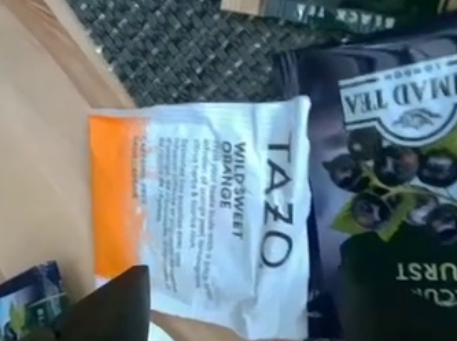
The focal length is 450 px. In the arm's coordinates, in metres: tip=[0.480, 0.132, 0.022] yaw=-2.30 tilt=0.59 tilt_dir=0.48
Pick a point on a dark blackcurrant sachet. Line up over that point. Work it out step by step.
Dark blackcurrant sachet: at (448, 151)
Spot straight below the gripper: (270, 269)
Offset right in the picture: about 0.039 m
Offset up in the picture: about 0.032 m
Picture right, in the arm's axes = (cos(yaw), sin(yaw)) = (cos(-2.30), sin(-2.30)) = (-0.666, -0.746)
Picture up, in the arm's axes = (-sin(yaw), cos(yaw)) = (0.746, -0.666)
Move = offset right * picture right + offset up * picture up = 0.039 * (-0.666, -0.746) + 0.032 * (0.746, -0.666) = (-0.002, -0.050) m
Goal = tip + move = (0.480, 0.132) + (-0.002, -0.050) = (0.478, 0.082) m
Length of the move = sqrt((-0.002)^2 + (-0.050)^2) = 0.050 m
Lined up already (within 0.02 m)? 0.050 >= 0.02, so no
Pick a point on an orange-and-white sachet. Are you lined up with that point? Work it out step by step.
Orange-and-white sachet: at (201, 219)
Spot straight below the gripper: (270, 269)
Offset right in the picture: about -0.022 m
Offset up in the picture: about 0.011 m
Picture right, in the arm's axes = (cos(yaw), sin(yaw)) = (cos(-2.30), sin(-2.30)) = (-0.666, -0.746)
Picture up, in the arm's axes = (-sin(yaw), cos(yaw)) = (0.746, -0.666)
Move = offset right * picture right + offset up * picture up = -0.022 * (-0.666, -0.746) + 0.011 * (0.746, -0.666) = (0.023, 0.009) m
Goal = tip + move = (0.480, 0.132) + (0.023, 0.009) = (0.503, 0.141) m
Length of the move = sqrt(0.023^2 + 0.009^2) = 0.025 m
Lined up (within 0.02 m)? 0.025 >= 0.02, so no
